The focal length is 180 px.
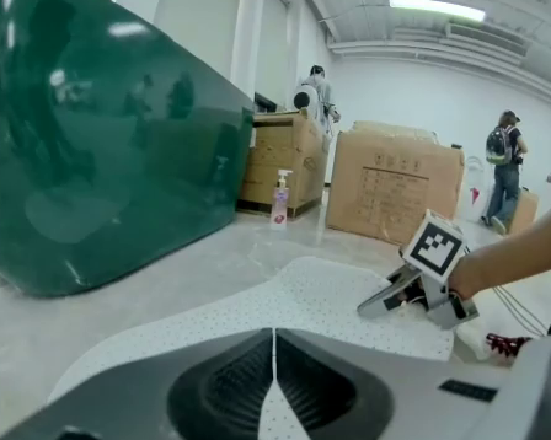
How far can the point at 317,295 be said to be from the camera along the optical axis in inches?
14.84

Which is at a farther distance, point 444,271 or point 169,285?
point 169,285

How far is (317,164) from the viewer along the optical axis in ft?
3.65

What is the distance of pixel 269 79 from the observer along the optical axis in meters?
1.72

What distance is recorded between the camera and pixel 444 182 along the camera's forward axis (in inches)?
22.97

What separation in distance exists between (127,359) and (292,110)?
2.39 meters

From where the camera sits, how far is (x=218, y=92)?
471 millimetres

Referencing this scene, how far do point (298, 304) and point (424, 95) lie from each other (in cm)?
374.8

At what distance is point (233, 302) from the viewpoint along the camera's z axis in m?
0.34

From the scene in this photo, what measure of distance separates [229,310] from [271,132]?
31.80 inches

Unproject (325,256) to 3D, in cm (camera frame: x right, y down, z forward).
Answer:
(16.2, 11.7, 58.1)

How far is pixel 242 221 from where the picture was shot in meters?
0.87

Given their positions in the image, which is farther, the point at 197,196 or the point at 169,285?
the point at 197,196

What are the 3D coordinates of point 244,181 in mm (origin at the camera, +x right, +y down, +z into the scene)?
(-171, -213, 1003)

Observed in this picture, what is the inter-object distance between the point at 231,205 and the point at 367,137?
634 millimetres

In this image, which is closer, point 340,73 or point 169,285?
point 169,285

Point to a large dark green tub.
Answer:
[68, 132]

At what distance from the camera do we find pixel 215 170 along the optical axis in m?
0.59
